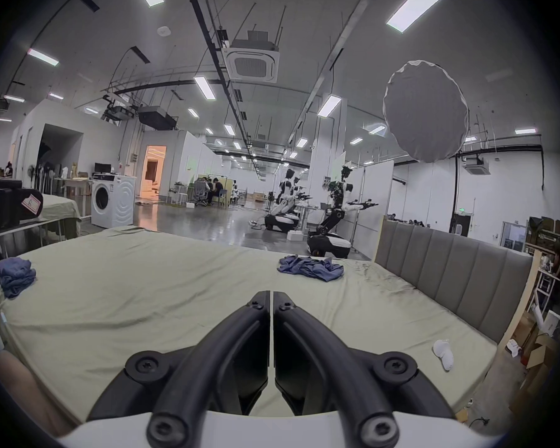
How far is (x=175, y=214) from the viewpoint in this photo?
14.168 ft

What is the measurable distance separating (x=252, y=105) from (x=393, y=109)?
767.4cm

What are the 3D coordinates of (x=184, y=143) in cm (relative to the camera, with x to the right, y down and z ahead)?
(-392.6, -334.3, 616.7)

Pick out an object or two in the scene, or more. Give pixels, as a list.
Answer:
- small white sock (444,352)
- grey headboard (452,270)

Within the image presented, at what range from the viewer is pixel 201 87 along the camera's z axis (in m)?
3.368

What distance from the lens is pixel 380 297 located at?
68.8cm

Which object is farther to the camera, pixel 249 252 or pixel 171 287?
pixel 249 252

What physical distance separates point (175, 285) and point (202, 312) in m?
0.176

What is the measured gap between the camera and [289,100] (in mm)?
6315

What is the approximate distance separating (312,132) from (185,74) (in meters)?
5.709

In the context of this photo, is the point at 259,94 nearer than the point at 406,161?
Yes

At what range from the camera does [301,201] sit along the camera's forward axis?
4.440m

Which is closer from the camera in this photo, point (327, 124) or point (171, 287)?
point (171, 287)

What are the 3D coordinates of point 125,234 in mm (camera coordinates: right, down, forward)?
(-961, 73, 828)

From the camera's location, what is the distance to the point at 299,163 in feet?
25.458

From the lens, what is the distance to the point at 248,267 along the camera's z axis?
833 mm

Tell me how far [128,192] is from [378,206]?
4244mm

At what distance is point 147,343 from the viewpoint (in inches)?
10.15
